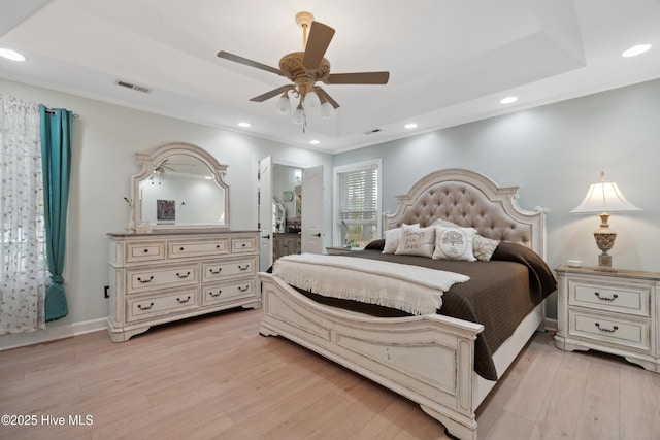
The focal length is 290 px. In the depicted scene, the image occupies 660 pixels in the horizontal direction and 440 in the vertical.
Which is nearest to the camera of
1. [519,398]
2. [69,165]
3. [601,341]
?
[519,398]

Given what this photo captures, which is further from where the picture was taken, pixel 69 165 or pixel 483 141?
pixel 483 141

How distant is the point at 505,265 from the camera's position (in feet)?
8.27

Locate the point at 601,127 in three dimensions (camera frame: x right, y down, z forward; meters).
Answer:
(2.64, -0.90, 2.79)

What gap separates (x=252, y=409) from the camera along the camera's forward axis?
1743 millimetres

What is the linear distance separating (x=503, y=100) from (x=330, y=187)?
9.82 ft

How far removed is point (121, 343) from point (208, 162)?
224cm

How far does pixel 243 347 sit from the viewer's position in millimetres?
2592

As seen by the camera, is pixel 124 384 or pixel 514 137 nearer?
pixel 124 384

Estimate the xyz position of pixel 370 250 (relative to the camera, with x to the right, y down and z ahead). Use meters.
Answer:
(0.53, 0.40, 3.72)

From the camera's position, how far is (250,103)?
3.35 m

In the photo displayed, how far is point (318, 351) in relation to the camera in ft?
7.54

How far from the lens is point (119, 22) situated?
2168 mm

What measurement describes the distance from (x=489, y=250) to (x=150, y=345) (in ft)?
11.1

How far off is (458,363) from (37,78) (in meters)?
4.13

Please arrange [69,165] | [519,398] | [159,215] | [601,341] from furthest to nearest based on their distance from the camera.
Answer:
[159,215] > [69,165] > [601,341] > [519,398]

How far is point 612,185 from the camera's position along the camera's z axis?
2586 millimetres

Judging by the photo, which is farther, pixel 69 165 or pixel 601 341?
pixel 69 165

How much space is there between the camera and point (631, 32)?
201cm

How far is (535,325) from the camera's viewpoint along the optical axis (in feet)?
8.82

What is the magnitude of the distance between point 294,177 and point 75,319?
4248 mm

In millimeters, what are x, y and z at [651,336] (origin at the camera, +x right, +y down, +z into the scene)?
(2433, 882, 2168)

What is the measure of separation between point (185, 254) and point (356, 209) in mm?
2802
